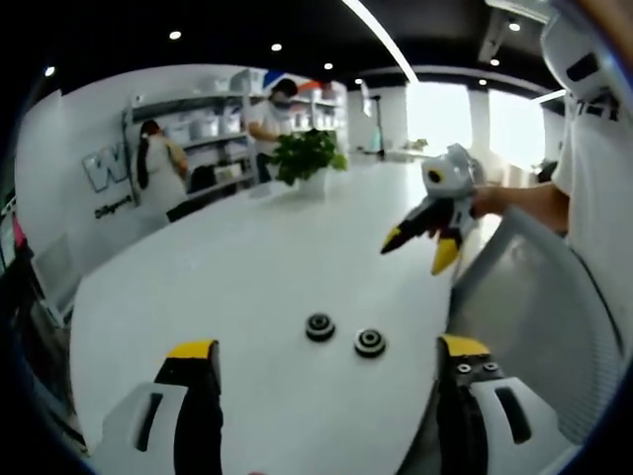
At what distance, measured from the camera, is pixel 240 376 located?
228mm

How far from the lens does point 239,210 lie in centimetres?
90.0

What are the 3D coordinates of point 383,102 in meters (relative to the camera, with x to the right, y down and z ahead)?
(1.541, -3.639, 4.420)

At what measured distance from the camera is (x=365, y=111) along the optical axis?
70.94 inches

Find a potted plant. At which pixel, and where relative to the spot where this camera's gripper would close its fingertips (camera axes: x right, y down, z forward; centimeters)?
[308,154], offset (-6.9, -42.6, 70.9)

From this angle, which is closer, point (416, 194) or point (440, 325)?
point (440, 325)

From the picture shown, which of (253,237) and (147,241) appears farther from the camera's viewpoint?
(147,241)

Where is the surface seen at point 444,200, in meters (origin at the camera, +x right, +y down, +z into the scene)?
(0.188, -0.066, 0.285)

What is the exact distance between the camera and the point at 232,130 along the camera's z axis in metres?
2.06

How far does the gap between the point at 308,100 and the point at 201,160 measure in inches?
81.15

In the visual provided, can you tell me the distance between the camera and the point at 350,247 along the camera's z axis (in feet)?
1.67

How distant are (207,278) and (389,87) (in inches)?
229.40

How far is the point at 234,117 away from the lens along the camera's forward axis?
6.650 ft

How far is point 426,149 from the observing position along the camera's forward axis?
367.5cm

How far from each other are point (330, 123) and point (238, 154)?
7.447 feet

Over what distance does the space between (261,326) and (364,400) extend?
19.7cm

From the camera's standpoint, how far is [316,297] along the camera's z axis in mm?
366

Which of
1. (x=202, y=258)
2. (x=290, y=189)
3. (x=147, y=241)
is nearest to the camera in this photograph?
(x=202, y=258)
